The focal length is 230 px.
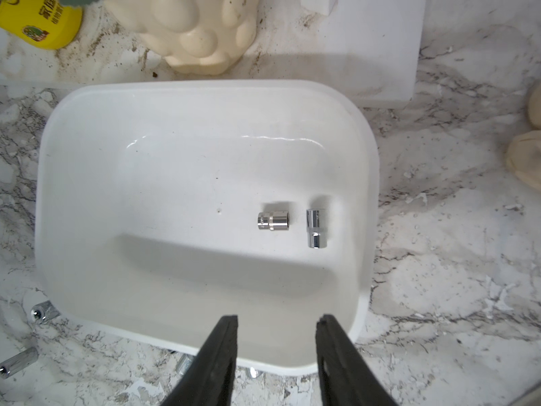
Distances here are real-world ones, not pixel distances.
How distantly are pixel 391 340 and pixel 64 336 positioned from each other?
34.0 centimetres

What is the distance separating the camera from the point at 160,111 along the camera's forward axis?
0.586 ft

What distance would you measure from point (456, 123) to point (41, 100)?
0.417 meters

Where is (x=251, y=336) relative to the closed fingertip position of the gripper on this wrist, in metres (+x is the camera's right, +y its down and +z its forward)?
(-0.014, 0.037, 0.065)

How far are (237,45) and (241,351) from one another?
206 mm

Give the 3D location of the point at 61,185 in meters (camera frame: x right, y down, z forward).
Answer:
(-0.170, -0.013, 0.185)

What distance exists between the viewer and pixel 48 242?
179 millimetres

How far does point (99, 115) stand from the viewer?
0.598ft

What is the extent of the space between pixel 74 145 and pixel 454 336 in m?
0.336

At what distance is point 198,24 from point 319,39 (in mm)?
93

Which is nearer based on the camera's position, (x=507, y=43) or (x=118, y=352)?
(x=507, y=43)

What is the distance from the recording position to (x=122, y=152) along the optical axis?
0.747 ft

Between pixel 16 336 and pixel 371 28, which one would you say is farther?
pixel 16 336

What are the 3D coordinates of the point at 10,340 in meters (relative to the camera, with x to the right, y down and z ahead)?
(-0.312, 0.153, 0.274)

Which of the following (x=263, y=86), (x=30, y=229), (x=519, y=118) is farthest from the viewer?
(x=30, y=229)

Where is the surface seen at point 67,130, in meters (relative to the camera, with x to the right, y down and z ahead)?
(-0.161, -0.053, 0.180)

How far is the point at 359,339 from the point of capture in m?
0.192

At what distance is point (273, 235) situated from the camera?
0.662 ft

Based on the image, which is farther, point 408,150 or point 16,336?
point 16,336

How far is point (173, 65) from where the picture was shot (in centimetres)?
18.5

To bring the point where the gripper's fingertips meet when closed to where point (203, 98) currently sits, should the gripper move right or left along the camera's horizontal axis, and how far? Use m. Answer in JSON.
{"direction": "left", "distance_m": 0.047}

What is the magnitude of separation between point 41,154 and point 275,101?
182 mm

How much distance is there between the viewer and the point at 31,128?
262mm

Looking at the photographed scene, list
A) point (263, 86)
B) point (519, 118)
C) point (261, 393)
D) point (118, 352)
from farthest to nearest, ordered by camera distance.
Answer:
point (118, 352), point (261, 393), point (519, 118), point (263, 86)

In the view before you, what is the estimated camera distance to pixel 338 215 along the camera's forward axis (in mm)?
190

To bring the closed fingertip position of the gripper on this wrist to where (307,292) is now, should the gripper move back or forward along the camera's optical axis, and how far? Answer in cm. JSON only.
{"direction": "forward", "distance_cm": 10.1}

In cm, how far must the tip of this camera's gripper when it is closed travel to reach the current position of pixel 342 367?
3.6
